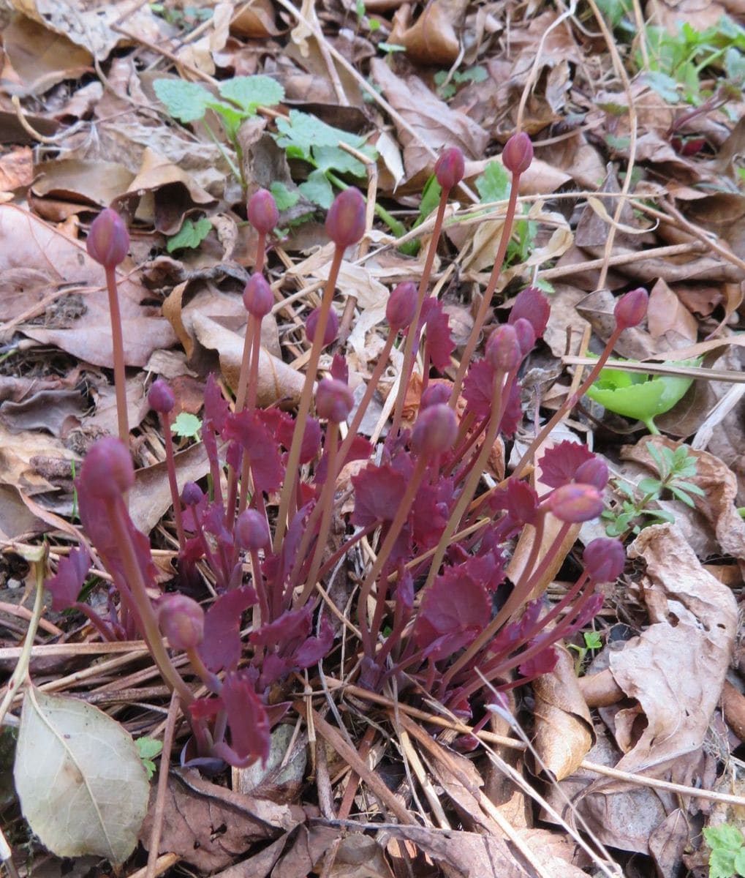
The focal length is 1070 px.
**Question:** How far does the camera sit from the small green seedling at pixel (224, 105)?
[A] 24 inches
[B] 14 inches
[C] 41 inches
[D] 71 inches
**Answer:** [B] 14 inches

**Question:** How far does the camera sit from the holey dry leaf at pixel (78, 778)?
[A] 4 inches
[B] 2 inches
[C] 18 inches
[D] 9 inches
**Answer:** [D] 9 inches

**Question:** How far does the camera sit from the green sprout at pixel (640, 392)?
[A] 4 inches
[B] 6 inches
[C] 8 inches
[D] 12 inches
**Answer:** [D] 12 inches

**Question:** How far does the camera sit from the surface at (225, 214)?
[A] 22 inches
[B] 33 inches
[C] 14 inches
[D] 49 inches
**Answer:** [C] 14 inches

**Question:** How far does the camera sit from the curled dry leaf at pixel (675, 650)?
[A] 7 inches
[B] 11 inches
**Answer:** [B] 11 inches

